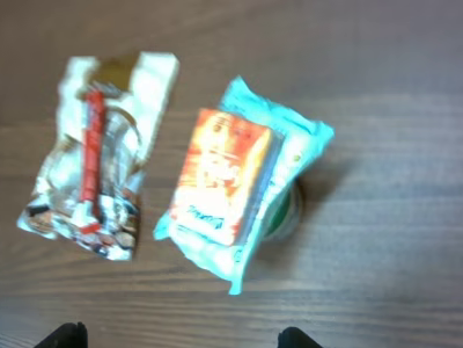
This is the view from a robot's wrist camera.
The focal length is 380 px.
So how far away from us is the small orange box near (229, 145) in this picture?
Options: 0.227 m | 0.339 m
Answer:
0.227 m
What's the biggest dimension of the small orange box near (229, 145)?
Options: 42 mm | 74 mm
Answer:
74 mm
